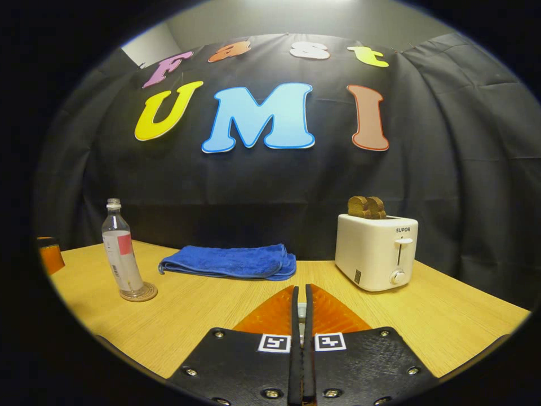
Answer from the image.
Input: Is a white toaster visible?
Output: Yes
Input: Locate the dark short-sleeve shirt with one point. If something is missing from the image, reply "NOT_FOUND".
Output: NOT_FOUND
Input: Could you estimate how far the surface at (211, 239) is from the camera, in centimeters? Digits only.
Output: 54.4
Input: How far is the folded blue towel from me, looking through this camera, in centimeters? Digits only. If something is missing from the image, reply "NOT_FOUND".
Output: 42.9
